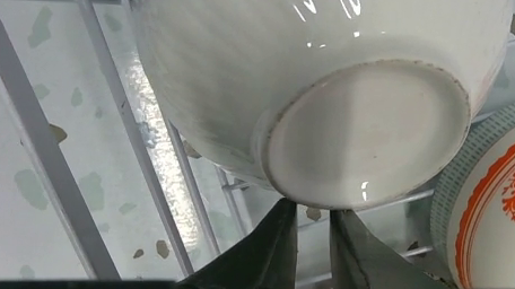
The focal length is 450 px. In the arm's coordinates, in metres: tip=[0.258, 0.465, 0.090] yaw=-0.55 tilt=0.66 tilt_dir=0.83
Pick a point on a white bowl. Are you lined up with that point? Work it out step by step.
White bowl: at (322, 17)
Where the gripper would land if it went straight down: (290, 155)
Offset right in the picture ≈ -0.003 m
Offset up in the picture ≈ 0.058 m
Picture right, in the arm's axes = (cos(yaw), sin(yaw)) = (cos(-0.55), sin(-0.55)) = (0.853, -0.523)
Picture up, in the arm's axes = (-sin(yaw), cos(yaw)) = (0.523, 0.853)
Move = offset right × picture right + offset up × picture up = -0.003 × (0.853, -0.523) + 0.058 × (0.523, 0.853) = (0.028, 0.051) m
Goal = tip + move = (0.258, 0.465) + (0.028, 0.051) = (0.286, 0.516) m
Length of the move = √(0.028² + 0.051²) = 0.058 m
Lined up (within 0.02 m)? 0.058 ≥ 0.02, so no
